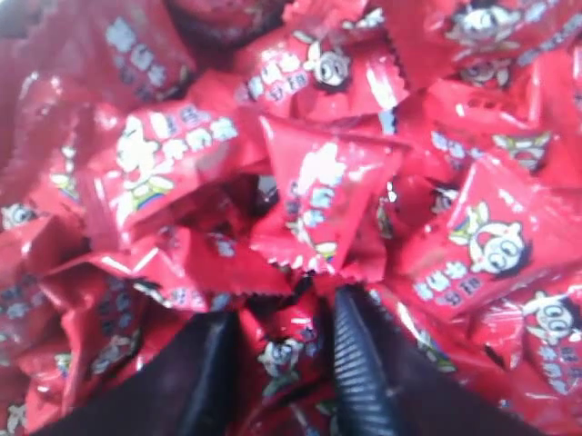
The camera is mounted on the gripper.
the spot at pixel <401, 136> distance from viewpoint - 11.3 cm
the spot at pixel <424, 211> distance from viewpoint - 11.0 cm
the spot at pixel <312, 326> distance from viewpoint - 10.3 cm
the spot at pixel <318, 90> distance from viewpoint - 10.0 cm
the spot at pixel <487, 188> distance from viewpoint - 9.6 cm
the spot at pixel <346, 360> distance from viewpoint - 10.3 cm
